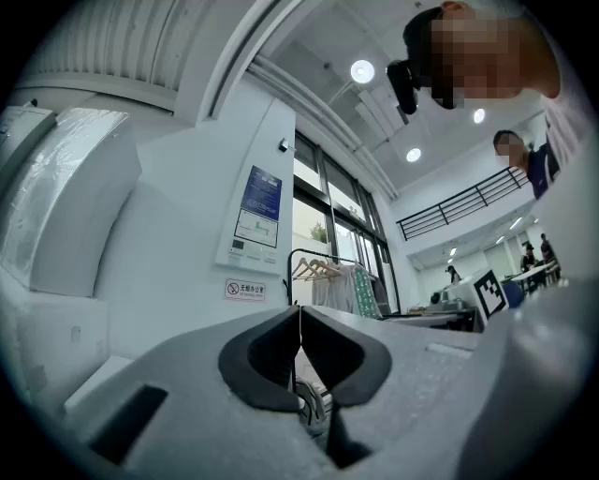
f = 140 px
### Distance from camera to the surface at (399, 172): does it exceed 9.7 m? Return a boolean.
False

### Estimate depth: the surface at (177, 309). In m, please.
Looks like 0.50 m.

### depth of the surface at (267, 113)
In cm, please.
Roughly 163 cm.

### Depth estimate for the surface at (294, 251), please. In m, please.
About 1.06 m.

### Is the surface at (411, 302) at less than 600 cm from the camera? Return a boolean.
True

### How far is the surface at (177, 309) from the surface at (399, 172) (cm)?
Estimated: 642 cm.

